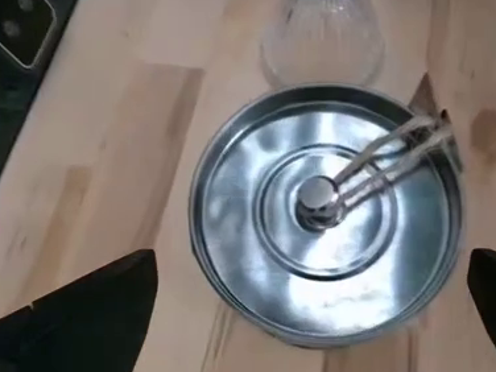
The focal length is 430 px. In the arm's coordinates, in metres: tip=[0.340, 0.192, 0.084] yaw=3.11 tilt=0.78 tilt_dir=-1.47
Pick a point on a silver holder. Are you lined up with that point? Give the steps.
Silver holder: pixel (329, 218)
Spot straight below the gripper: (323, 272)
Offset right in the picture ~ 0.002 m
Offset up in the picture ~ 0.015 m
Picture right, in the arm's axes = (cos(yaw), sin(yaw)) = (cos(3.11), sin(3.11)) = (-1.000, 0.032)
Picture up, in the arm's axes = (-sin(yaw), cos(yaw)) = (-0.032, -1.000)
Move = offset right * picture right + offset up * picture up = 0.002 * (-1.000, 0.032) + 0.015 * (-0.032, -1.000) = (-0.002, -0.015) m
Goal = tip + move = (0.340, 0.192) + (-0.002, -0.015) = (0.338, 0.177) m
Distance to move = sqrt((-0.002)**2 + (-0.015)**2) = 0.015 m
Lined up (within 0.02 m)? 0.015 < 0.02, so yes
